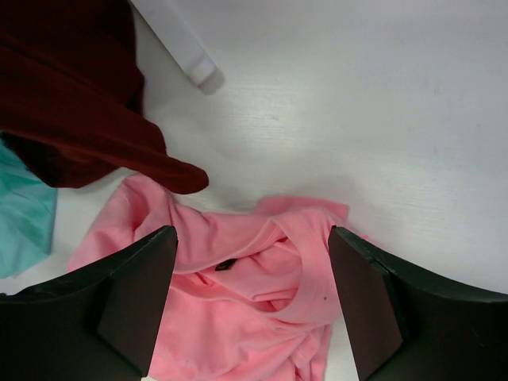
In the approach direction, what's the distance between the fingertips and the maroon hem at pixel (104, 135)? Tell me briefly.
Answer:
The maroon hem at pixel (104, 135): 62 millimeters.
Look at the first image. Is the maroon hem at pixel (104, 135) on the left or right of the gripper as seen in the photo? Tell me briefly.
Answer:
My answer: left.
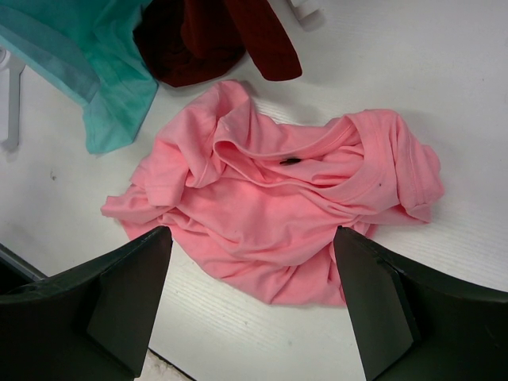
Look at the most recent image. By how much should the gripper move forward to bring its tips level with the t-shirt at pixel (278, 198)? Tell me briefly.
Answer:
Around 141 millimeters forward.
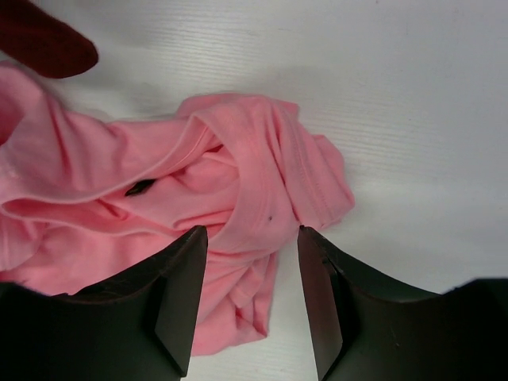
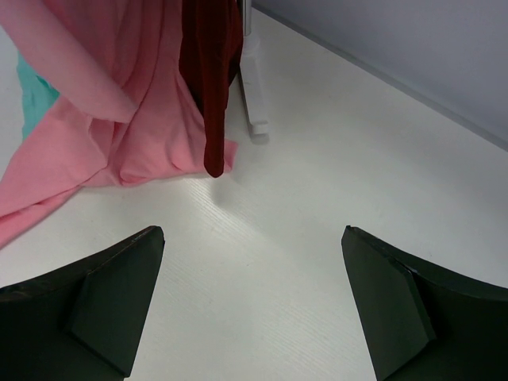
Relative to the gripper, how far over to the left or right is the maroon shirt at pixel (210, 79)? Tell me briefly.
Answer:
Maybe 39 millimeters left.
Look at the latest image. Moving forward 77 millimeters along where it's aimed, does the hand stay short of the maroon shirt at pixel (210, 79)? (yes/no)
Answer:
yes
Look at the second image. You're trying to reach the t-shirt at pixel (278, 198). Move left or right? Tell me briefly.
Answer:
Confirmed: right.
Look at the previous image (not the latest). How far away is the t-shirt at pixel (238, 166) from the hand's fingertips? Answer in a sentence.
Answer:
That's about 54 millimeters.
